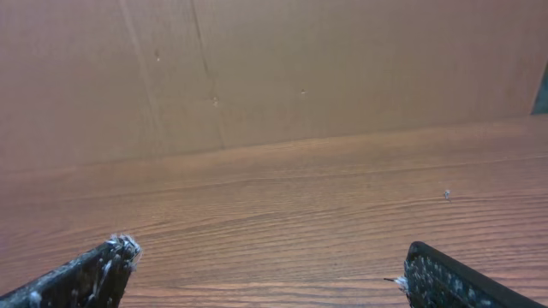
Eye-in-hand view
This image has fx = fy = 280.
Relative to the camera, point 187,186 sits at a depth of 516 millimetres.
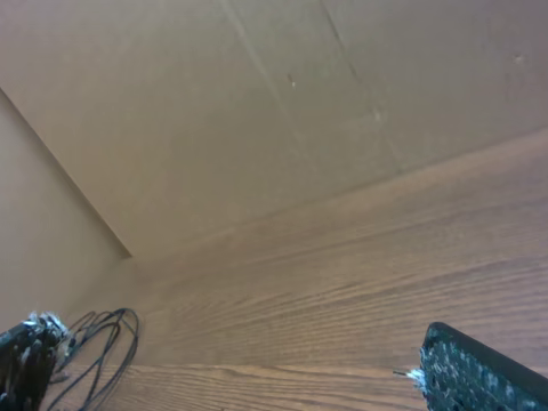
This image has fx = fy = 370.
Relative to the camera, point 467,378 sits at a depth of 80 millimetres.
